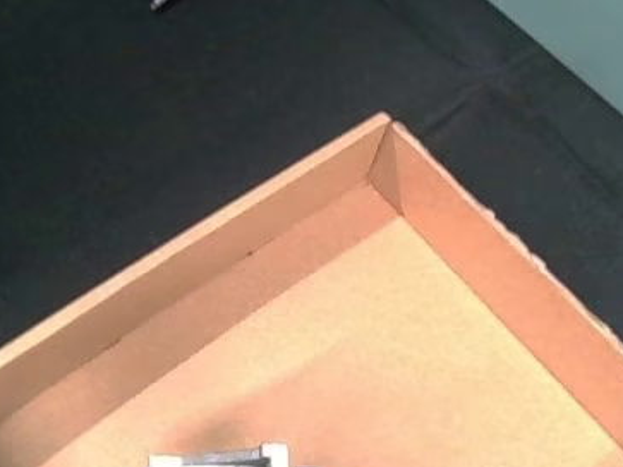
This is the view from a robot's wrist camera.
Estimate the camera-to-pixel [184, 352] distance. 9.9in
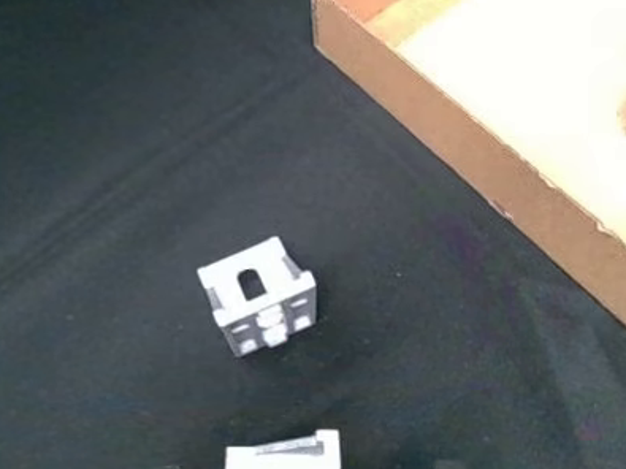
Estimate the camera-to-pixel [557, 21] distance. 12.1in
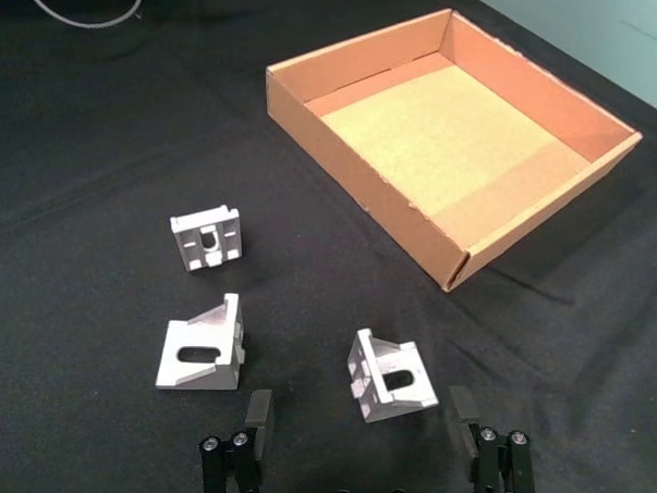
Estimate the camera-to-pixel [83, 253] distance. 9.9in
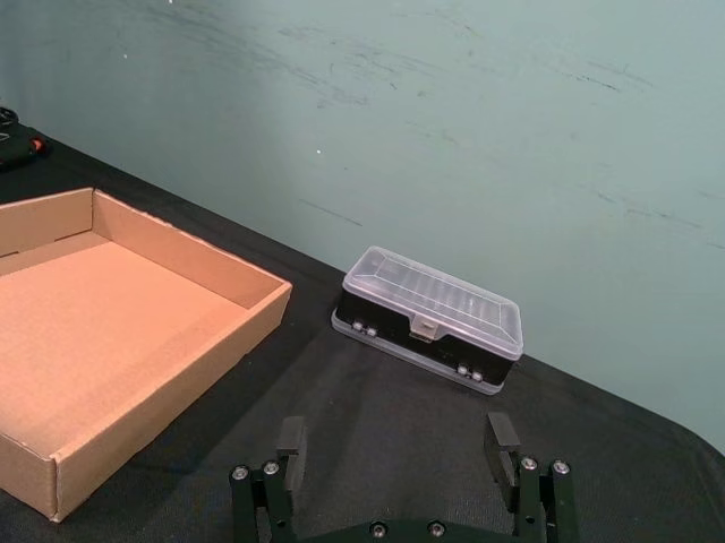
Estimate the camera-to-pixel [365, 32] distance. 25.2in
